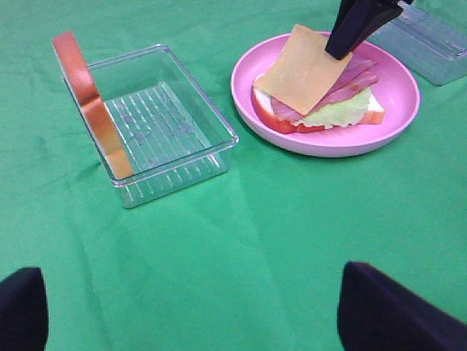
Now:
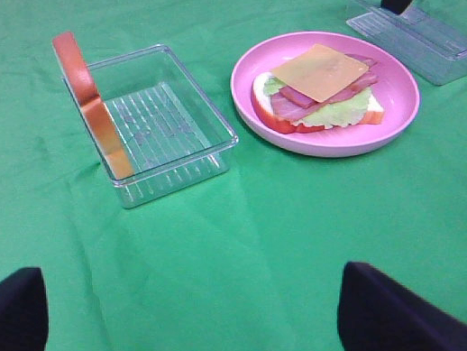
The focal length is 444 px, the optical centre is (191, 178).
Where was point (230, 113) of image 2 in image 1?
[230, 113]
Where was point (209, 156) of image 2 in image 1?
[209, 156]
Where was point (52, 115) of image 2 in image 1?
[52, 115]
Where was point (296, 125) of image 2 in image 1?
[296, 125]
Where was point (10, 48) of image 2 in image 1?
[10, 48]
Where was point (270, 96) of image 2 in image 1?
[271, 95]
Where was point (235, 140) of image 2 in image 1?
[235, 140]
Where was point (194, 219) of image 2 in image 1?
[194, 219]
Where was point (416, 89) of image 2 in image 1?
[416, 89]
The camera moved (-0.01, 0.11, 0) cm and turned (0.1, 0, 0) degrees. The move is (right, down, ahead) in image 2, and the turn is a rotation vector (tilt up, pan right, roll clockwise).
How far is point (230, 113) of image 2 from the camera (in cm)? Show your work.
In image 1: (230, 113)
Lens distortion: small
Corrected for the turn = (230, 113) rotated by (-0.1, 0, 0) degrees = (230, 114)
Disparity in y = 114 - 113 = 1 px, too small to triangulate
Depth by eye ≈ 53.5 cm
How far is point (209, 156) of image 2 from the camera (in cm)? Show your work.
In image 1: (209, 156)
Lens distortion: small
Corrected for the turn = (209, 156) rotated by (-0.1, 0, 0) degrees = (209, 157)
Disparity in y = 157 - 156 = 1 px, too small to triangulate
Depth by eye ≈ 45.7 cm
